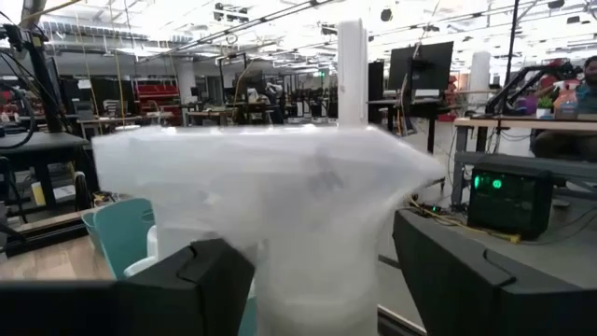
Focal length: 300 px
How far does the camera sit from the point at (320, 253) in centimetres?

Roughly 8.1 cm

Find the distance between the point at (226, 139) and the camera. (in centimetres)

Roughly 7.0 cm

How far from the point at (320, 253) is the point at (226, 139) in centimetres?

Roughly 3.8 cm

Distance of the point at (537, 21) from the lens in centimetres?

Roughly 447.7 cm

